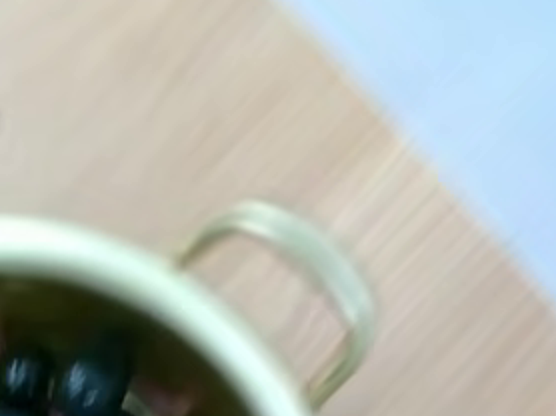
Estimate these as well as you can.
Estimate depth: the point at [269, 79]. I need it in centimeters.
around 30.0 cm

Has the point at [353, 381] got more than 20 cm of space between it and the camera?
yes

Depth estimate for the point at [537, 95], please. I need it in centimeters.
around 33.2 cm

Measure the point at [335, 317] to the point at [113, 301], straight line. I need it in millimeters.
around 111 mm

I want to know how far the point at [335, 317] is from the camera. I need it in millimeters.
around 280 mm

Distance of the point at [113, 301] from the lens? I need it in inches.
around 7.4 in

